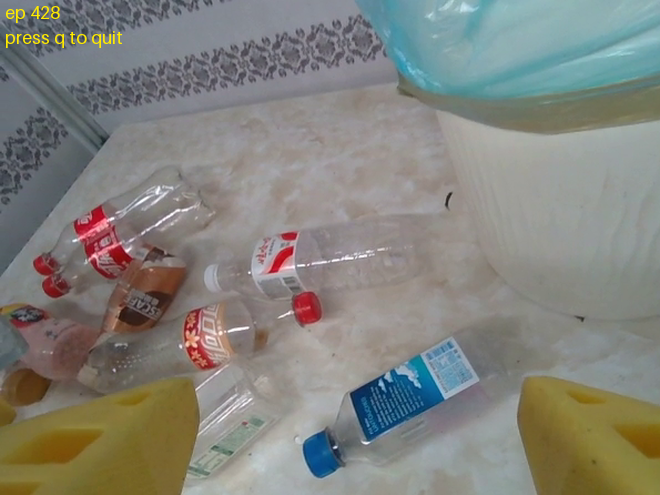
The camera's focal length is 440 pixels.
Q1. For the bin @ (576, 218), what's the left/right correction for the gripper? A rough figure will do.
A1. Roughly 13 centimetres to the right for the bin @ (576, 218).

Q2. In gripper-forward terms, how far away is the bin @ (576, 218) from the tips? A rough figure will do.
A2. About 16 centimetres along the axis.

